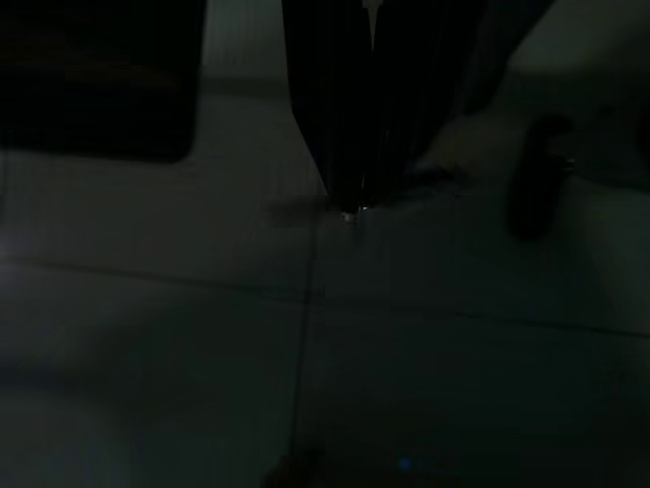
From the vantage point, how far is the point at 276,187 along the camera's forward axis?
0.684 meters

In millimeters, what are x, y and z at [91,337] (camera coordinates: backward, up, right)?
(-798, -171, -466)

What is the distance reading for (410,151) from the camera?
3.04 inches

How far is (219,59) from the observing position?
679 millimetres

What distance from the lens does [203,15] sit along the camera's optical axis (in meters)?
0.677

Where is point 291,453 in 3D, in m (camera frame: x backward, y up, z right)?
(-0.712, -0.359, -0.059)

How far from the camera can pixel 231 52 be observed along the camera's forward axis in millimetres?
675

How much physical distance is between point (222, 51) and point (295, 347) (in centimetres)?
51.8

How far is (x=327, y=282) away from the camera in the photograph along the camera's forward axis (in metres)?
0.684

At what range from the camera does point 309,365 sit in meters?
0.697

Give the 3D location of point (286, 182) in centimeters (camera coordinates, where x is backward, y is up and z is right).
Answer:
(-68.0, 11.6, -6.5)

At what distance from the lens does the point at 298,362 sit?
27.55 inches

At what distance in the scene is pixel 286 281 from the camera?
69.3 centimetres
